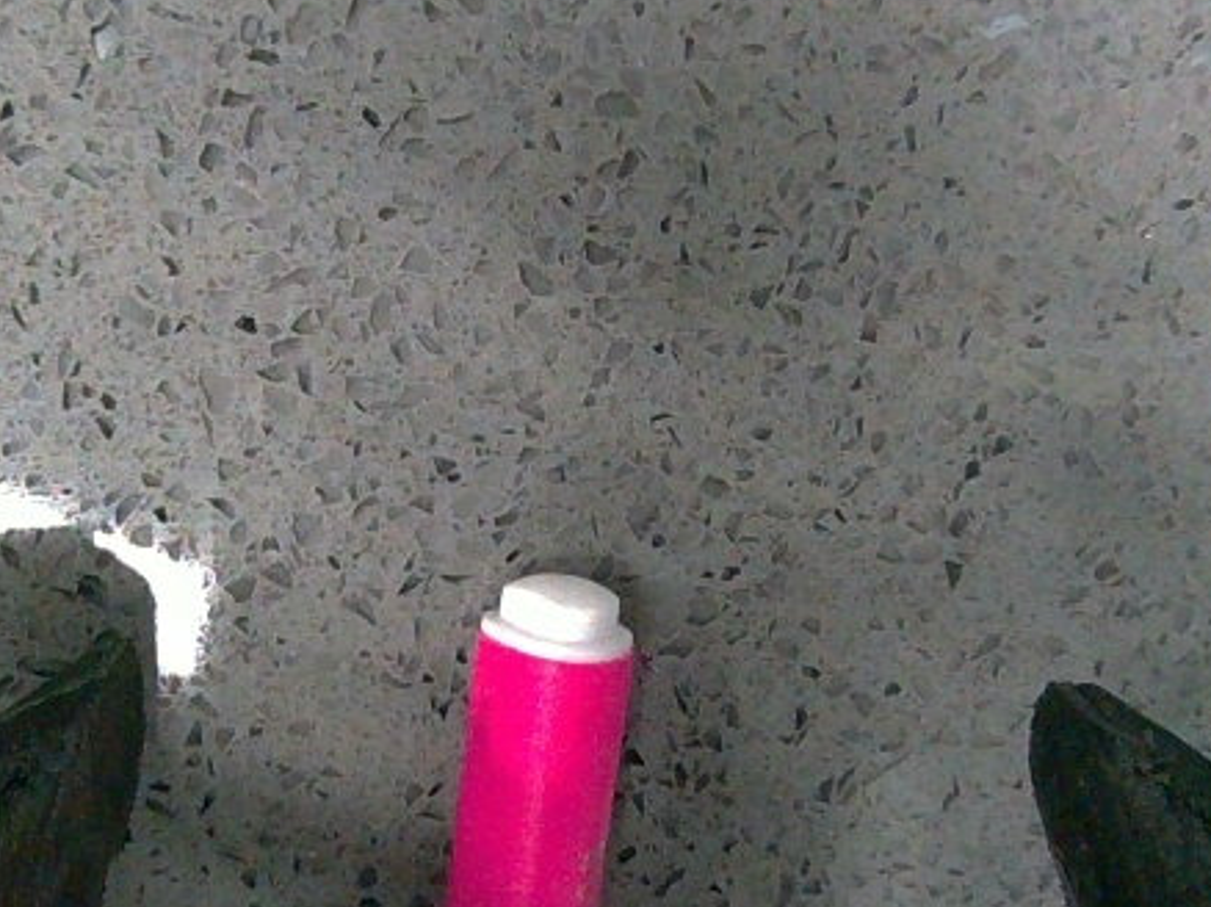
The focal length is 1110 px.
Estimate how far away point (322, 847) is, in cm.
10.6
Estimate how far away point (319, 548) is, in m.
0.104
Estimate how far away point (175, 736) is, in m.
0.103
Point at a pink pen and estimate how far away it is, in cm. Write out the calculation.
Location: (559, 651)
Edges: (455, 835), (603, 853)
Size in pixels = √((603 - 455)² + (853 - 835)²) = 149 px
True size ≈ 1.4 cm
Depth = focal length × true size / size in pixels = 1110 × 1.4 / 149 = 10.4 cm
